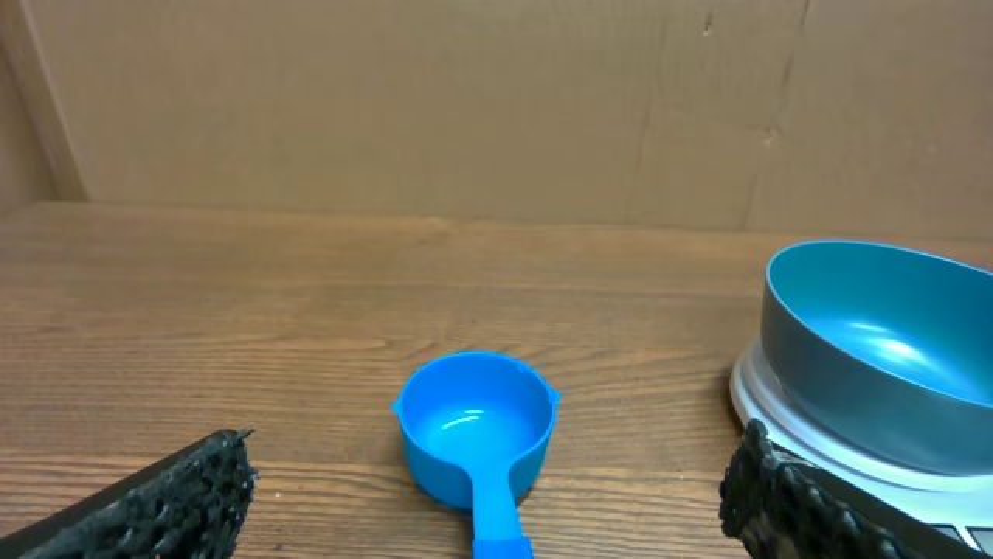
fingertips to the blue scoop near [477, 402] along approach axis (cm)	18.5
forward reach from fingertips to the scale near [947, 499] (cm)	11.4
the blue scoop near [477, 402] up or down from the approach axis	down
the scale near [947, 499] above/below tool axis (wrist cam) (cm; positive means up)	-14.5
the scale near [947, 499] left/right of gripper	right
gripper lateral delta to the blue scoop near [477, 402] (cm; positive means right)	-1.3
